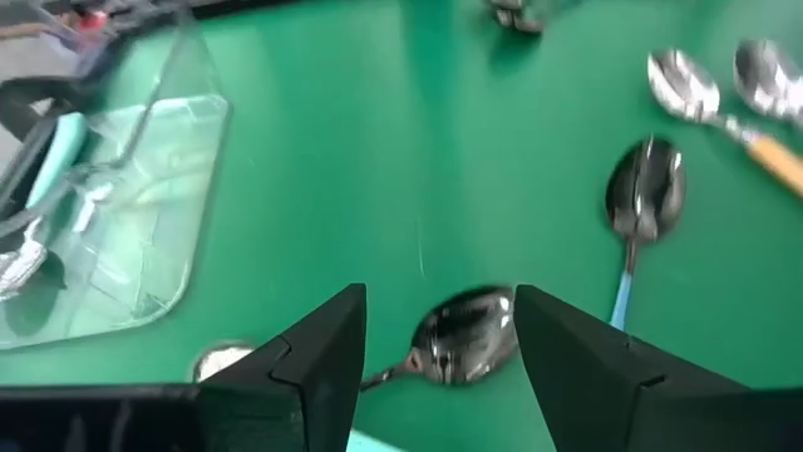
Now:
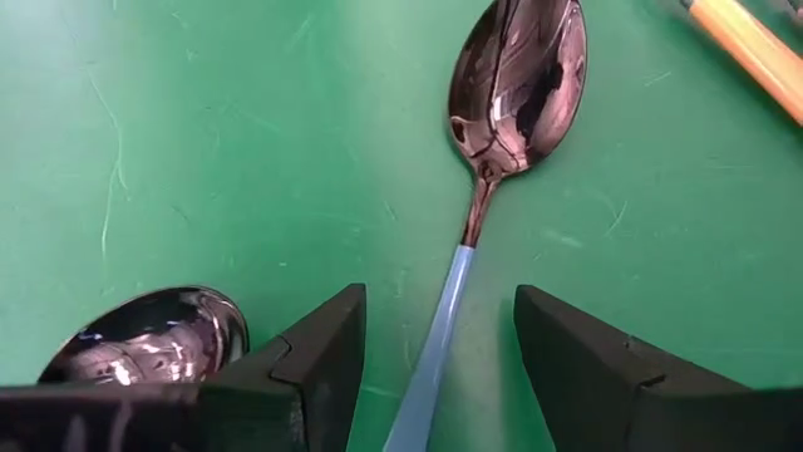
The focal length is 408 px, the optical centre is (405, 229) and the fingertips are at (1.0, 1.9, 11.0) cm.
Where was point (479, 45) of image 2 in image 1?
[623, 173]
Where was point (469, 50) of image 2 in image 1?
[617, 175]
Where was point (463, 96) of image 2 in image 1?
[615, 197]
